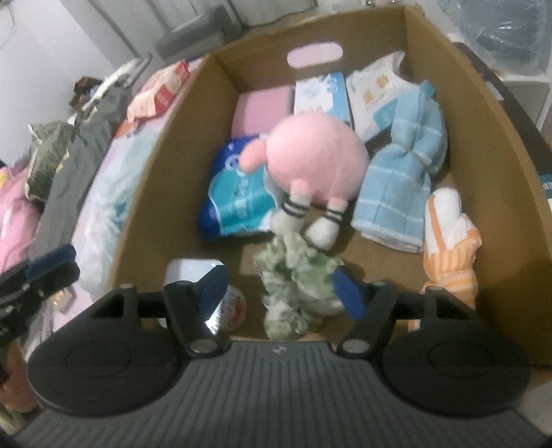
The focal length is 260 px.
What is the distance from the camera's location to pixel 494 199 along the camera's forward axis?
0.126 meters

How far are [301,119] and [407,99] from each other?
0.326 ft

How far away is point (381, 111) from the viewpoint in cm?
22.4

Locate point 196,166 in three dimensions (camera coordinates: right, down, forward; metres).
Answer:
(-0.090, -0.049, 0.260)

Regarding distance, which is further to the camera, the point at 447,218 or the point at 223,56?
the point at 223,56

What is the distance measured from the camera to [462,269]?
0.143 m

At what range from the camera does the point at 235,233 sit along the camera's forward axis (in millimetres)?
235

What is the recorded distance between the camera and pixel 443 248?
0.160 meters

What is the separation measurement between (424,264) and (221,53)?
1.110 feet

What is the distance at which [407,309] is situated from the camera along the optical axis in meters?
0.077

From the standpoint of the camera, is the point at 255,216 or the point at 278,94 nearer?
the point at 255,216

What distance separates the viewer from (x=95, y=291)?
0.191m

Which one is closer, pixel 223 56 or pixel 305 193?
pixel 305 193

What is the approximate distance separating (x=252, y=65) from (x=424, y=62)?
22.1 centimetres

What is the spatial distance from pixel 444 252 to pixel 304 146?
131 mm

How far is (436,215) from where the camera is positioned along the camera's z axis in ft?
0.561

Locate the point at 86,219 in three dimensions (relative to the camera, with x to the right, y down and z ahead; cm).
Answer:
(-40.3, 1.4, 42.2)

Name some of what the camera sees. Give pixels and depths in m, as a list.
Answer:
- blue striped towel (404,178): 0.180 m
- cardboard box (500,193): 0.118 m
- pink plush (316,162): 0.187 m
- orange striped cloth (449,242): 0.158 m
- green-white fluffy cloth (296,285): 0.178 m
